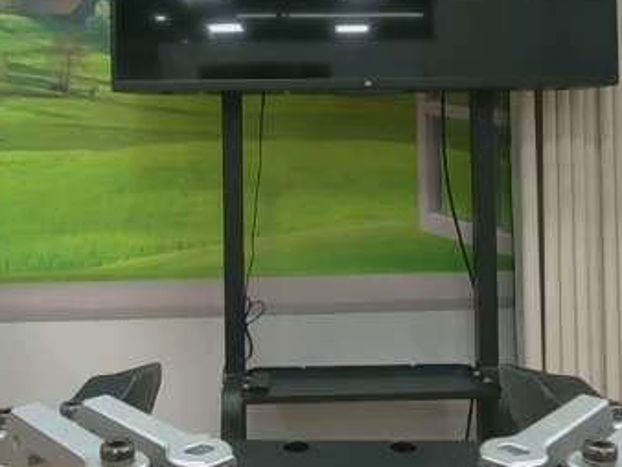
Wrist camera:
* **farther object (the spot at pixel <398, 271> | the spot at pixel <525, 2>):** spot at pixel <398, 271>
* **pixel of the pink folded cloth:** not in the image
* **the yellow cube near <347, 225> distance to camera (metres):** not visible
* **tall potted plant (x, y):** can't see any tall potted plant
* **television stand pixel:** <361, 375>
